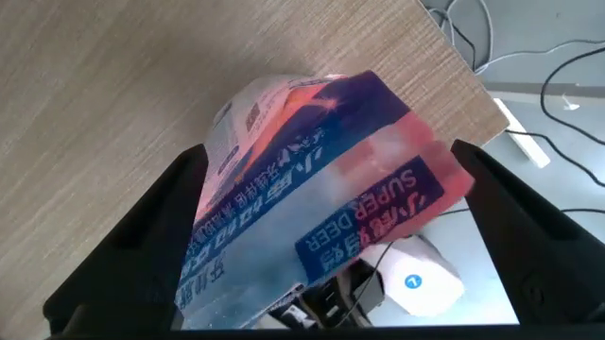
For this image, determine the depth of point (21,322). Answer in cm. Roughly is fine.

Around 31 centimeters

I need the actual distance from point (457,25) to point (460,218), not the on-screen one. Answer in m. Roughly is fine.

Around 0.63 meters

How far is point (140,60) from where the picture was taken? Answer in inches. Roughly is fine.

Around 9 inches

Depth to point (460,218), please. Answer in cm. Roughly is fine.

Around 108 centimeters

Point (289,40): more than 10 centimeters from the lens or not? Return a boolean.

True

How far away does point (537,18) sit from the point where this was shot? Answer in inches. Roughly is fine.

Around 34 inches

